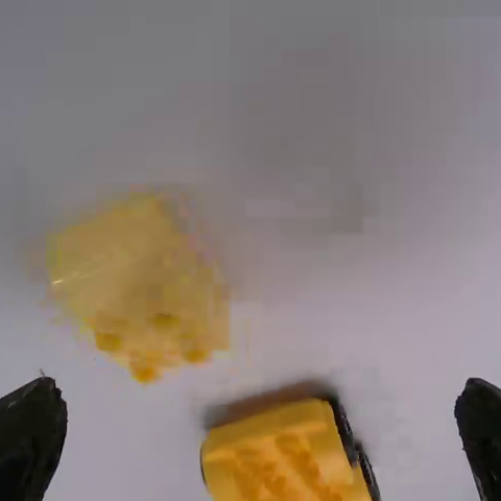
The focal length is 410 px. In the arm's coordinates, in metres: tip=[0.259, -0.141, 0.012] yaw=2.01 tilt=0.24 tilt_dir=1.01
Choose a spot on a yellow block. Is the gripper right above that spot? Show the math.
Yellow block: at (142, 287)
Where the gripper would land: (238, 280)
Gap right in the image: about -0.025 m
Gap up in the image: about 0.016 m
Image right, in the arm's axes = (cos(yaw), sin(yaw)) = (cos(2.01), sin(2.01)) = (-0.425, 0.905)
Image up, in the arm's axes = (-sin(yaw), cos(yaw)) = (-0.905, -0.425)
Move = gap right * image right + gap up * image up = -0.025 * (-0.425, 0.905) + 0.016 * (-0.905, -0.425) = (-0.004, -0.029) m
Target = tip + move = (0.259, -0.141) + (-0.004, -0.029) = (0.255, -0.170) m
Length of the move = sqrt((-0.004)^2 + (-0.029)^2) = 0.029 m
Lined up (within 0.02 m)? 0.029 >= 0.02, so no
